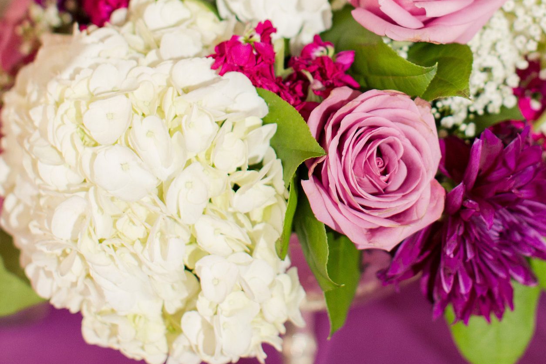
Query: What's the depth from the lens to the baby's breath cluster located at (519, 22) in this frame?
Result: Looks like 598 mm.
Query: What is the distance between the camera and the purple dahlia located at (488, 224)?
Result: Somewhere near 532 mm.
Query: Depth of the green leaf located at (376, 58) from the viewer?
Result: The camera is 554 mm from the green leaf located at (376, 58).
